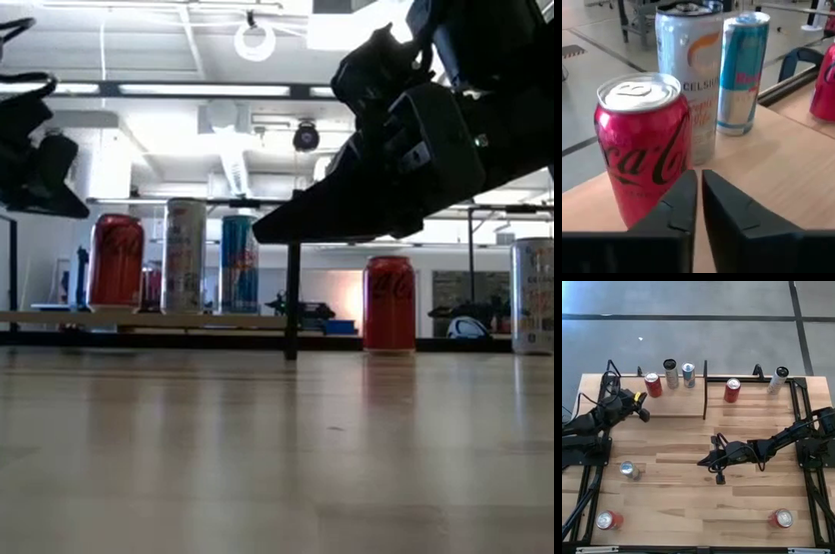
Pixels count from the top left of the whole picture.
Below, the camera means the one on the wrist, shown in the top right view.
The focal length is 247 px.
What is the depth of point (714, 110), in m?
0.238
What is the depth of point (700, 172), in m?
0.264
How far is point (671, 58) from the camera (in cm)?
20.1
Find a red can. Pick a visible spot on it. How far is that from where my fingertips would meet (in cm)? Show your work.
Where the fingertips would meet: at (700, 181), depth: about 11.0 cm
Red can: at (645, 144), depth: about 14.2 cm
Forward = object depth - fingertip depth = 14.2 - 11.0 = 3.2 cm
Right of the fingertips: about -2.8 cm
Down from the fingertips: about -1.6 cm
Straight-line distance = sqrt(forward^2 + right^2 + down^2) = sqrt(3.2^2 + (-2.8)^2 + (-1.6)^2) = 4.5 cm
